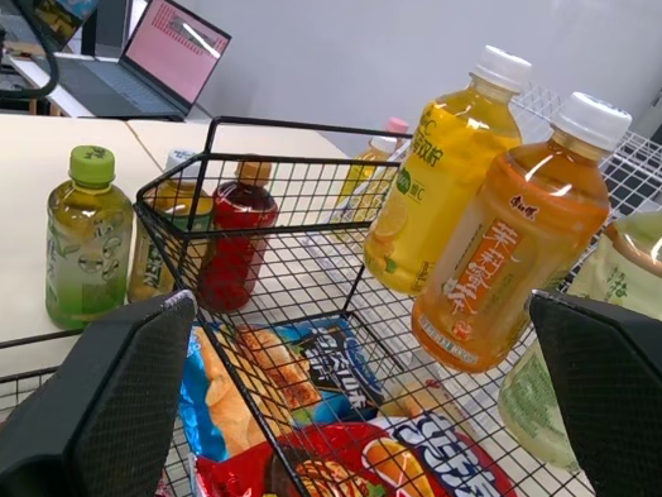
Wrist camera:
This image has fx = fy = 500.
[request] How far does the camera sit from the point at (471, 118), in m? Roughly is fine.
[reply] 0.26 m
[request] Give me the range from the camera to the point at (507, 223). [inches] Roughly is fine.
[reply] 9 in
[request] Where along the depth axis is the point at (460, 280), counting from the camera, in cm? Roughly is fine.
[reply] 25 cm
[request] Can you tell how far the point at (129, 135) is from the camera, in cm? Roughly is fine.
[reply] 70 cm
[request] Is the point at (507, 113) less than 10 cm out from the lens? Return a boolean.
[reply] false
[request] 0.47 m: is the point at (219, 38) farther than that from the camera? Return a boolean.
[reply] true
